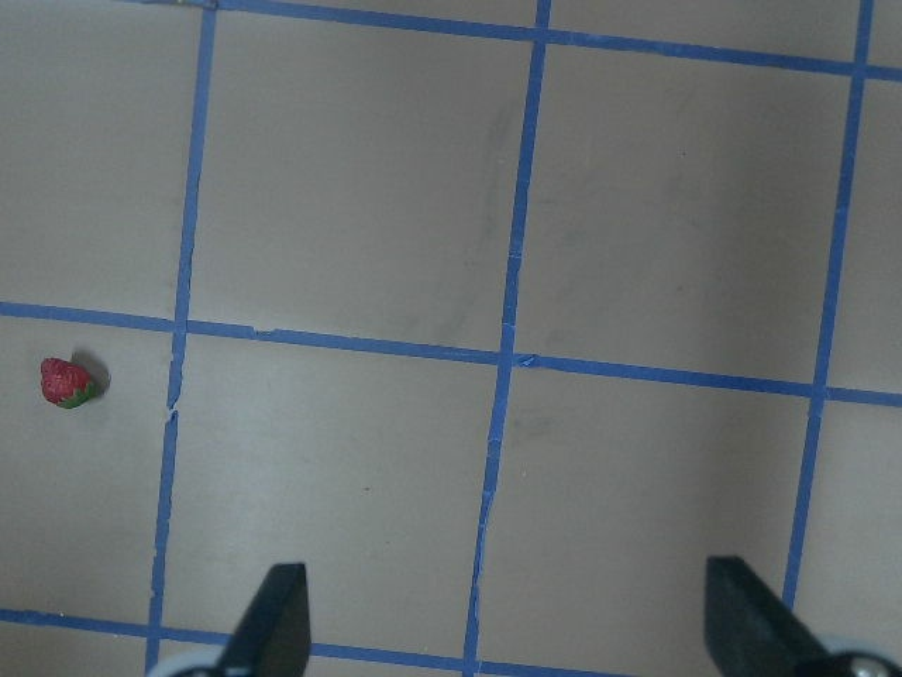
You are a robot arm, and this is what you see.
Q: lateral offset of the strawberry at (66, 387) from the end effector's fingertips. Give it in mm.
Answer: 287 millimeters left, more or less.
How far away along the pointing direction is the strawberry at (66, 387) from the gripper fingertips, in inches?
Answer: Around 11.7 inches to go.
